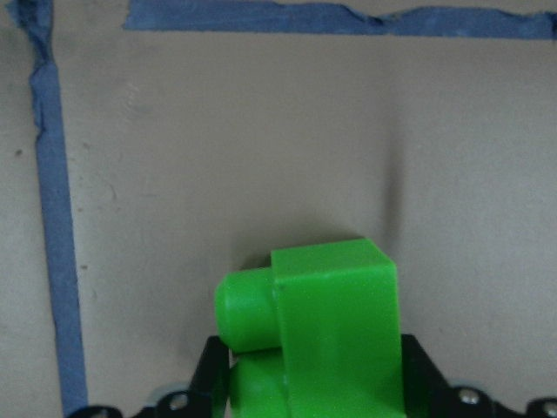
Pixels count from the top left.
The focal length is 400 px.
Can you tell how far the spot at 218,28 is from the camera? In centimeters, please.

13.8 centimeters

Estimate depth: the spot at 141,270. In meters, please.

0.153 meters

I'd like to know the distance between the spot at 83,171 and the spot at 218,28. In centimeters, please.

6.9 centimeters

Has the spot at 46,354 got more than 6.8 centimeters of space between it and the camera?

yes

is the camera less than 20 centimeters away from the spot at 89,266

yes

